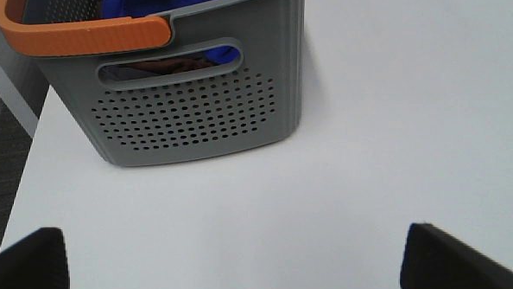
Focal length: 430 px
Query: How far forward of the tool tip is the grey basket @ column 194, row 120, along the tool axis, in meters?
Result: 0.29 m
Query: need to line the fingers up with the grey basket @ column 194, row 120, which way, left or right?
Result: left
